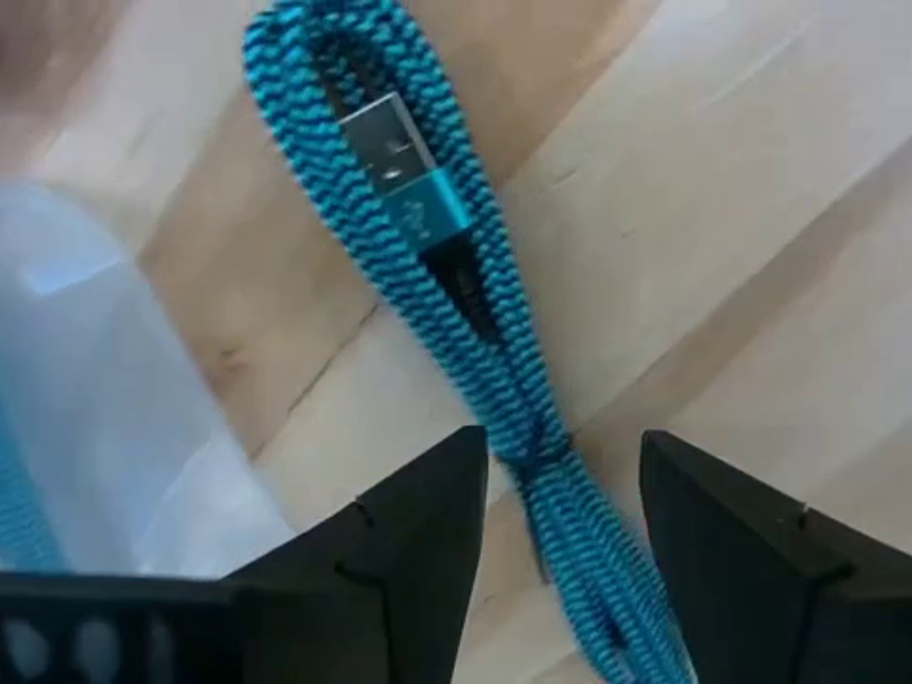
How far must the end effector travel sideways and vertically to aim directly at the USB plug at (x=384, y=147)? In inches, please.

Left by 1.0 inches, up by 2.1 inches.

